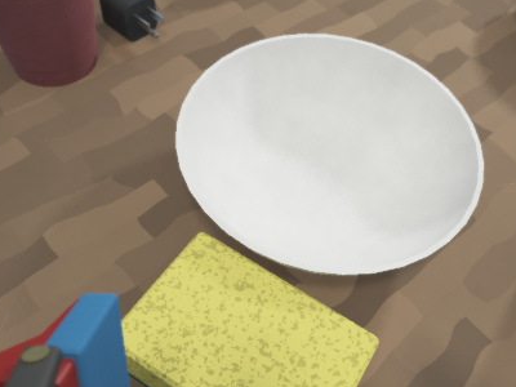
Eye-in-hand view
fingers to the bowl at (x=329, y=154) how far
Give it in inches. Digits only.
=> 10.1
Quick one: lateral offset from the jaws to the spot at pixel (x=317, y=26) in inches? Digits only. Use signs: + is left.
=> +0.4
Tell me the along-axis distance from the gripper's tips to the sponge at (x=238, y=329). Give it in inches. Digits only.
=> 4.6
